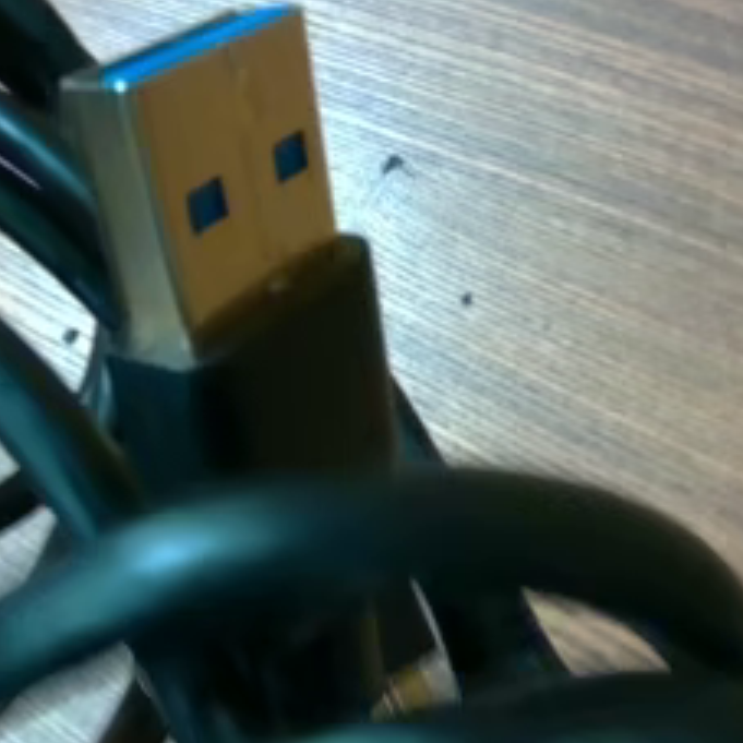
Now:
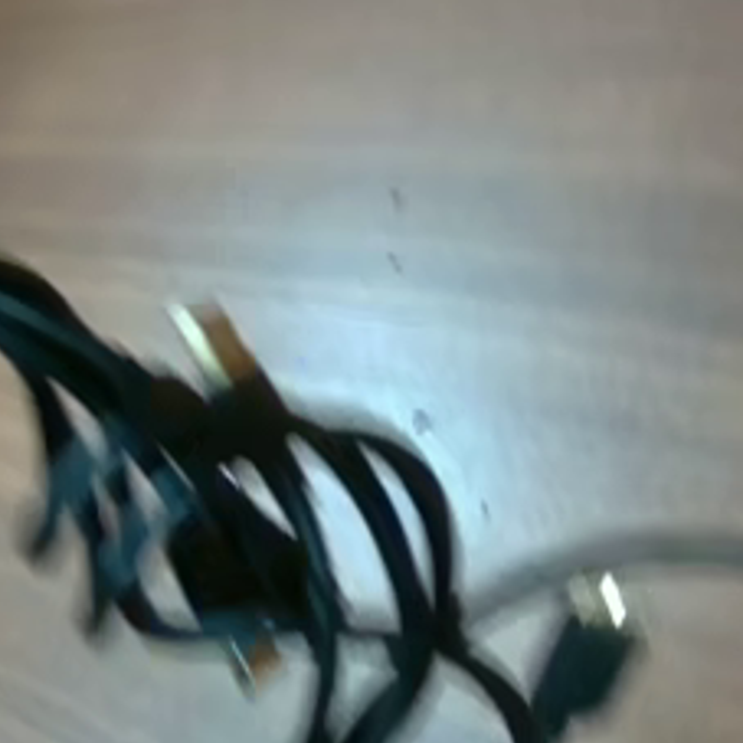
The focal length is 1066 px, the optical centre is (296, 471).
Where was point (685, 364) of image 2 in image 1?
out of view
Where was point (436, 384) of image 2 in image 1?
[422, 121]
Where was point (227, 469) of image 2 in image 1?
moved
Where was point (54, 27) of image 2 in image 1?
out of view
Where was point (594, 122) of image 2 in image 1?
out of view
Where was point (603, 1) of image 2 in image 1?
out of view
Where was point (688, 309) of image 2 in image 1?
out of view
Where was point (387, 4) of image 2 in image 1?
out of view
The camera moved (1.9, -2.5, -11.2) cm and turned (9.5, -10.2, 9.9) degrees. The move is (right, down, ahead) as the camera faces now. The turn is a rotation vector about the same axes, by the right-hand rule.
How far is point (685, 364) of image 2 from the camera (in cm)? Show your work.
Match in image 1: out of view, so can't triangulate
Estimated depth ≈ 35.8 cm
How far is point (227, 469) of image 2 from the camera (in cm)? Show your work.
Match in image 1: it moved, so can't triangulate
Estimated depth ≈ 19.6 cm
